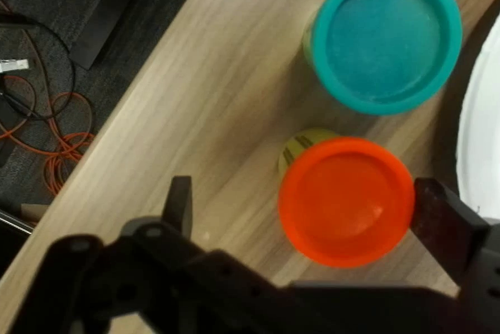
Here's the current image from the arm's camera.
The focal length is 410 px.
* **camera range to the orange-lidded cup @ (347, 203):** 158 mm
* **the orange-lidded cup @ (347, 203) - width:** 51 mm
